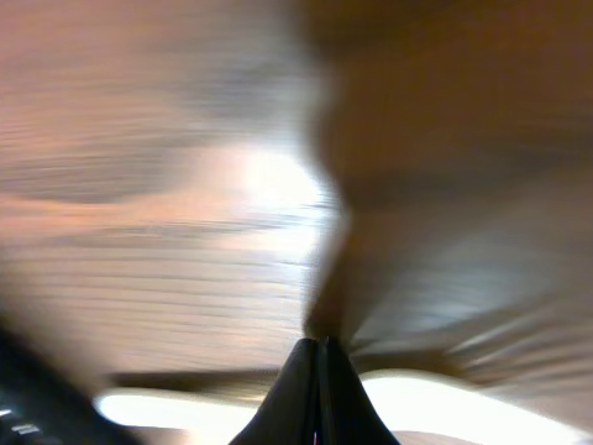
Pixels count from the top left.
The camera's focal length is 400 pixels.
Can you tell how far the surface at (127, 265) is from the camera? Approximately 9.6 cm.
How far are the surface at (94, 215) and the surface at (127, 265) from each other? Approximately 1.5 cm.
As seen in the photo, which lies farther from the camera: the surface at (94, 215) or the surface at (231, 48)? The surface at (94, 215).
Tell me the distance between the camera and the surface at (240, 155). Approximately 6.4 cm.
Depth to the surface at (43, 239), please. Approximately 9.9 cm.
